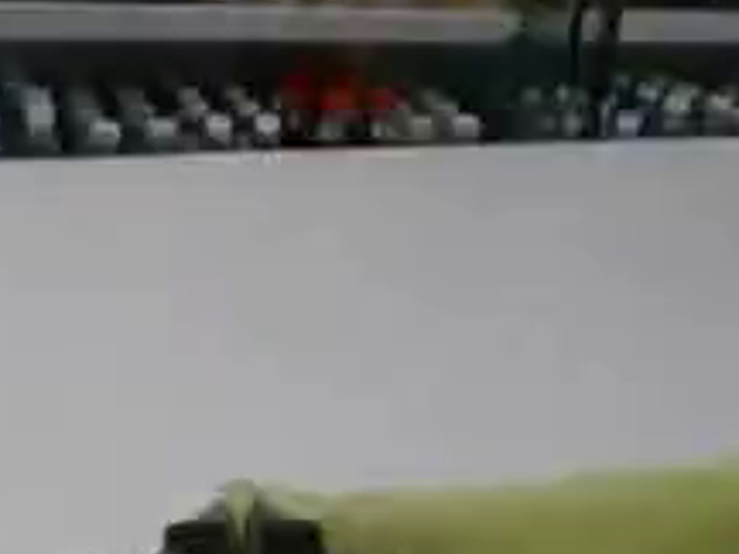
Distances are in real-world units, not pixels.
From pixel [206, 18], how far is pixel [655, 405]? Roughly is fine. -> 98 cm
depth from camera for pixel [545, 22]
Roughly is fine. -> 149 cm
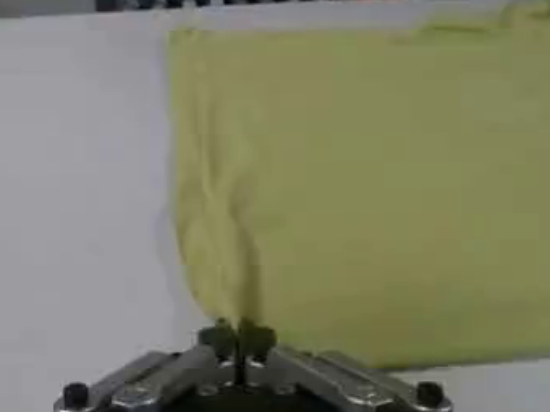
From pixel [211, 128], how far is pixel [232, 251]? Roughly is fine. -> 13 cm
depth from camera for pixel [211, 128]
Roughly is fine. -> 37 cm
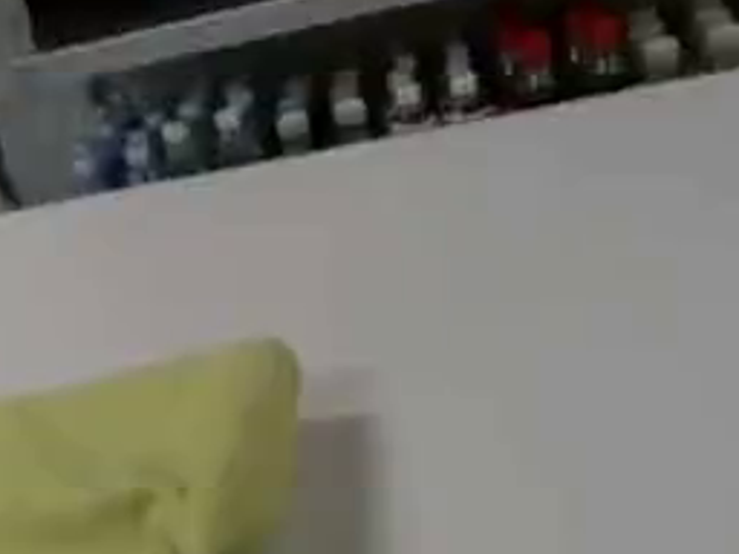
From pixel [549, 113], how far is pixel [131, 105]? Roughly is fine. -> 106 cm
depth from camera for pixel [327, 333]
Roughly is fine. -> 35 cm
